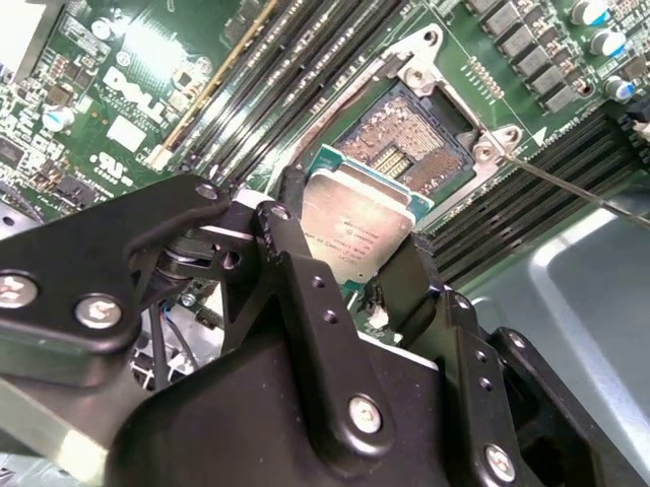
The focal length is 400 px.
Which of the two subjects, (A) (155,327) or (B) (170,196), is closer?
(B) (170,196)

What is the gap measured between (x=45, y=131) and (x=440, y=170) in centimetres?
17.6

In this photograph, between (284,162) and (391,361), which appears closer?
(391,361)

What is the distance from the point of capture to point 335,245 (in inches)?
5.98

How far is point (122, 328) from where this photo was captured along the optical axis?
61mm

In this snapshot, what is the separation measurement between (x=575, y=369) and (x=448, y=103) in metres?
0.12

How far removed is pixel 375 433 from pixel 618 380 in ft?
0.45

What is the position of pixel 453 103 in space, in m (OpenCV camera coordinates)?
(0.054, -0.057, 0.166)

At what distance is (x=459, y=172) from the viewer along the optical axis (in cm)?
18.2

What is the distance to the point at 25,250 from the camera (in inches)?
2.53

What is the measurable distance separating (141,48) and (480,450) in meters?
0.17

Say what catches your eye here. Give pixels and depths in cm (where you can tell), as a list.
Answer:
- cpu [358,225]: 14.7 cm
- thin wire locking lever [569,187]

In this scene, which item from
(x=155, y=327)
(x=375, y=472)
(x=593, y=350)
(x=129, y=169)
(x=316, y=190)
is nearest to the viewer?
(x=375, y=472)

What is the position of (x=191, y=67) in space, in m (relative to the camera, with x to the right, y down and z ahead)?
(-0.053, -0.070, 0.159)

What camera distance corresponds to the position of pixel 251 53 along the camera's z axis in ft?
0.51

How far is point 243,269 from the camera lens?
0.11 metres

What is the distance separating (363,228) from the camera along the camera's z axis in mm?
148

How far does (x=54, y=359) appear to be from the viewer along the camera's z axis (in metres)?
0.06
